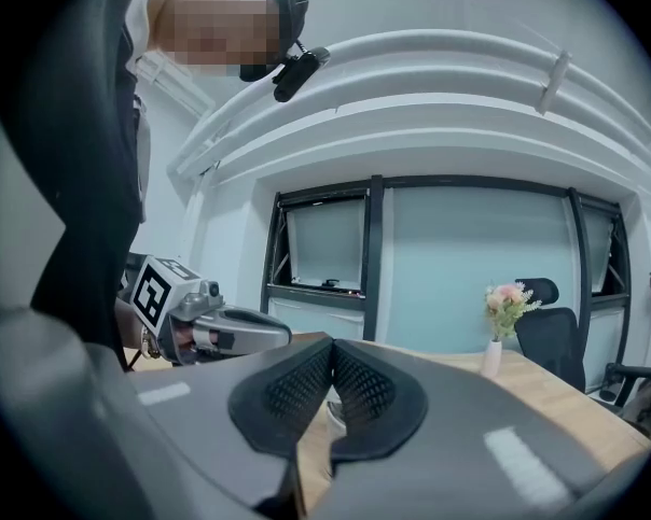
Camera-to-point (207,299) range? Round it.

Approximately 0.2 meters.

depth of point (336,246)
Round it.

Approximately 1.4 meters.

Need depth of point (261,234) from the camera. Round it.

Approximately 1.4 meters.

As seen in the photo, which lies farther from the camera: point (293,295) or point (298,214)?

Point (298,214).

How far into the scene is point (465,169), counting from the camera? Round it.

Approximately 0.8 meters.

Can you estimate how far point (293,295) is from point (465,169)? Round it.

Approximately 1.6 meters.

